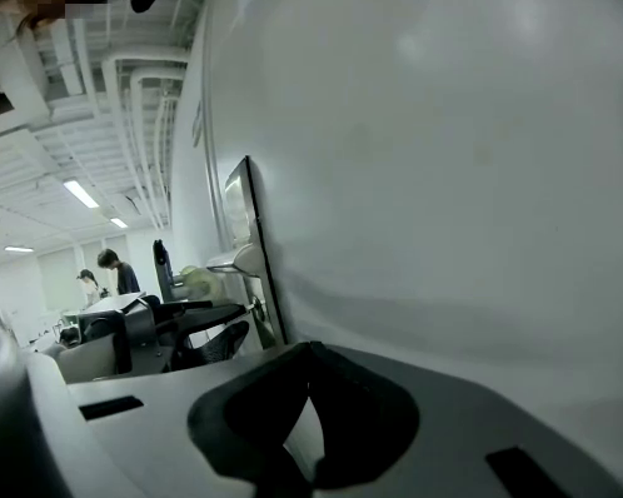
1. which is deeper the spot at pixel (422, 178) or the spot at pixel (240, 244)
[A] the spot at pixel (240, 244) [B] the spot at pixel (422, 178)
[A]
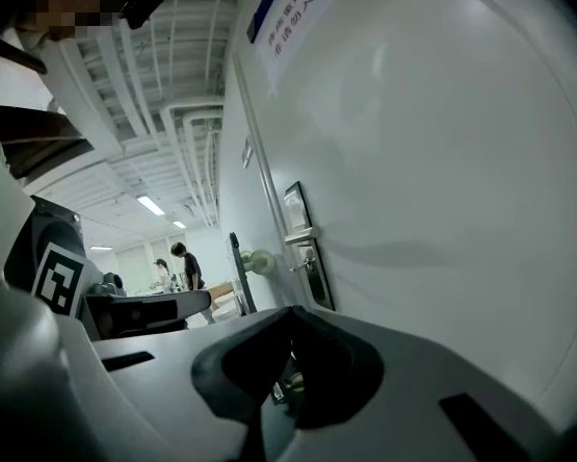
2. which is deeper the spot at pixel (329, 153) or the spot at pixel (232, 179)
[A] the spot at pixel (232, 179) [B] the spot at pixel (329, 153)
[A]
